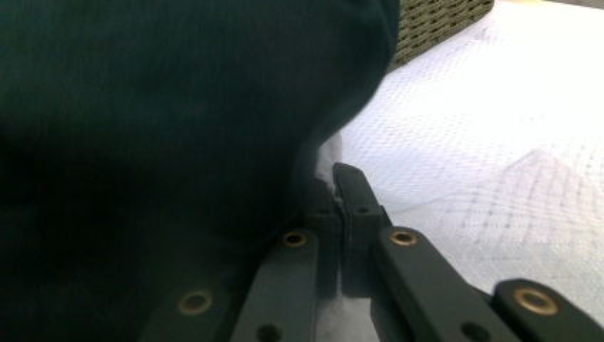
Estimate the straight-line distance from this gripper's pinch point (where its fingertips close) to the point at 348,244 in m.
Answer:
0.035

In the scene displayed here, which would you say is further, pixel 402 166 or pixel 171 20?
pixel 402 166

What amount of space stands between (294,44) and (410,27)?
29.8 cm

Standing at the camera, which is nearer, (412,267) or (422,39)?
(412,267)

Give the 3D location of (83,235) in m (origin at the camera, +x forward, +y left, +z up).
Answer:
(0.070, 0.050, -0.015)

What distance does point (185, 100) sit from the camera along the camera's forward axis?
0.063m

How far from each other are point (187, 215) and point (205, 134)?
0.020 metres

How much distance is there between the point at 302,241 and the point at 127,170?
0.134 feet

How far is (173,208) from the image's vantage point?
0.232 feet

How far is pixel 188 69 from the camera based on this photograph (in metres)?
0.062

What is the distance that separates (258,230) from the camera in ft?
0.251

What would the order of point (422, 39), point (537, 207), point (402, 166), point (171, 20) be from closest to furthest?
point (171, 20) → point (537, 207) → point (402, 166) → point (422, 39)

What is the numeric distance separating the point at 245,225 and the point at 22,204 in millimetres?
48

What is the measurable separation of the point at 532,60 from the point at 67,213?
1.176ft

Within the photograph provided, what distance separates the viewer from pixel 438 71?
0.309 metres

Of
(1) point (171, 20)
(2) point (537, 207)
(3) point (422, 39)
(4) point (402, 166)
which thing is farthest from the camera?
(3) point (422, 39)

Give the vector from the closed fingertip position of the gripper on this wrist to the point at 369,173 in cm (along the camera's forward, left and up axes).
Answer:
(13.5, -4.6, 0.5)

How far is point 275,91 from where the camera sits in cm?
6.8

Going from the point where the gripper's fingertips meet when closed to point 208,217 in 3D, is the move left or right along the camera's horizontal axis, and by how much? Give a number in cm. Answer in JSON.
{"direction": "left", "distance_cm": 3.1}

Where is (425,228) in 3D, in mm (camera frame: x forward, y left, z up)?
(202, -81, -38)

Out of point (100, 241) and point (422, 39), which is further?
point (422, 39)

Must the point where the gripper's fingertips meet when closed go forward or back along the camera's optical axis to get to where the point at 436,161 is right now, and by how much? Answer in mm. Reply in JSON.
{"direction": "forward", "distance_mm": 124}

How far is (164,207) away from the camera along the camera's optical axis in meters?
0.070

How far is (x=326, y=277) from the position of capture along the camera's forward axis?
0.081m

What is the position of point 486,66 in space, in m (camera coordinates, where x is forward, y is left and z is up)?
(0.296, -0.178, 0.100)

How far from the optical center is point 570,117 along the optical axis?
0.229 meters

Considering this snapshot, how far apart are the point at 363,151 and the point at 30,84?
23.2 centimetres
